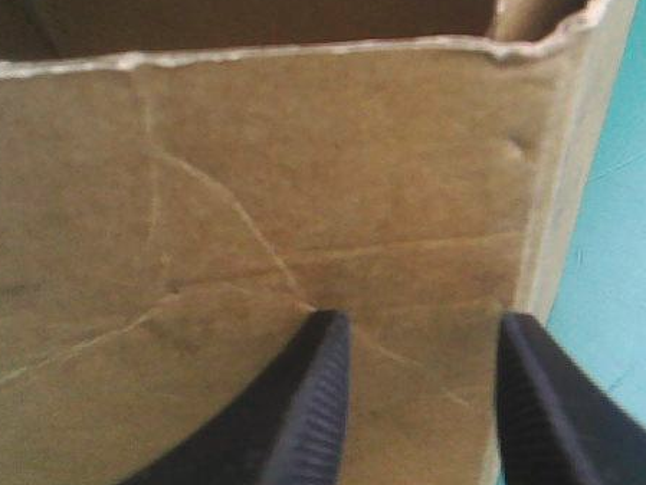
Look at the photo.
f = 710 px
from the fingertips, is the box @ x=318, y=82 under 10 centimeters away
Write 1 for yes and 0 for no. 1
